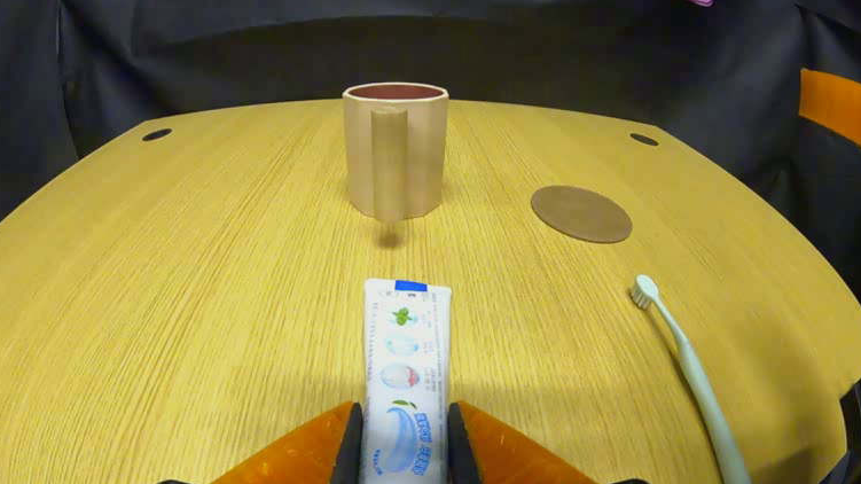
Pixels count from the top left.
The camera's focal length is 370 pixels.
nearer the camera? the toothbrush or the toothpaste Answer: toothpaste
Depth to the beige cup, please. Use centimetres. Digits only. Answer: 19.2
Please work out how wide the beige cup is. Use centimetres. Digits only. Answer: 6.7
